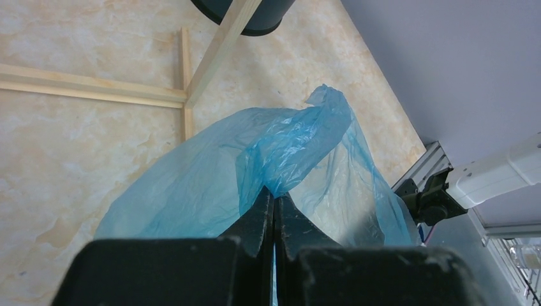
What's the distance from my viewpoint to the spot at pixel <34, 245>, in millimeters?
297 mm from the camera.
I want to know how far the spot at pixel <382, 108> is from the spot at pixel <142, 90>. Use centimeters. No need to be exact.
It comes to 57 cm.
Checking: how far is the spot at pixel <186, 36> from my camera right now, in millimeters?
I'd say 453 mm.
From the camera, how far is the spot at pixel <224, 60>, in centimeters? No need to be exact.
The camera is 50 cm from the spot at pixel <224, 60>.
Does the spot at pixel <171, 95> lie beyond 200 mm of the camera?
yes
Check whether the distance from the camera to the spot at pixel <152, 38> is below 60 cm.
yes
